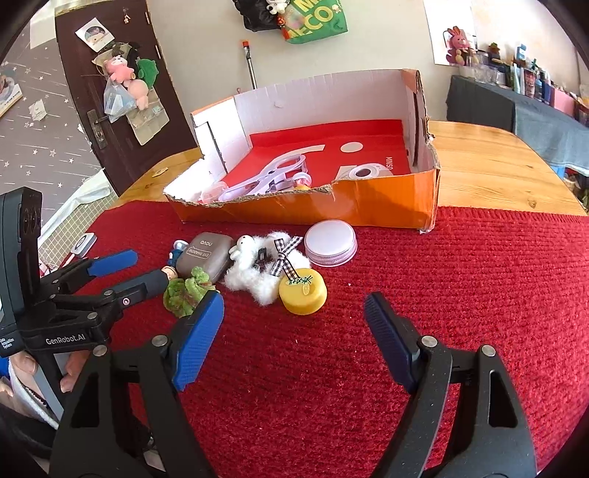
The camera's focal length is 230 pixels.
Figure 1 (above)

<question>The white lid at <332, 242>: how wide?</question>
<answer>3.8 centimeters</answer>
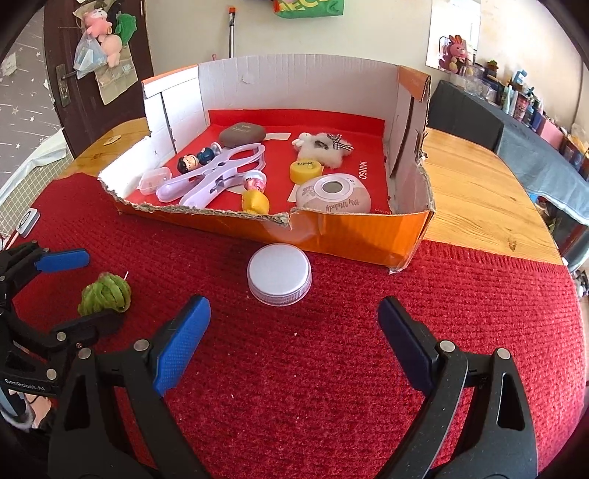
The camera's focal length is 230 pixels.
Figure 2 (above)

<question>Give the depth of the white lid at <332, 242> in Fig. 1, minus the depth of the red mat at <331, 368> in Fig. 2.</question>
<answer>5.8 centimeters</answer>
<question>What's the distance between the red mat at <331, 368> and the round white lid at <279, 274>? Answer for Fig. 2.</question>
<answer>6.2 centimeters</answer>
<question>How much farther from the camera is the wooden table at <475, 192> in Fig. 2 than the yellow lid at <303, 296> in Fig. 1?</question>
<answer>7.9 centimeters</answer>
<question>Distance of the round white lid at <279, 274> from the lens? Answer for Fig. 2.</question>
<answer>13.1 centimeters</answer>
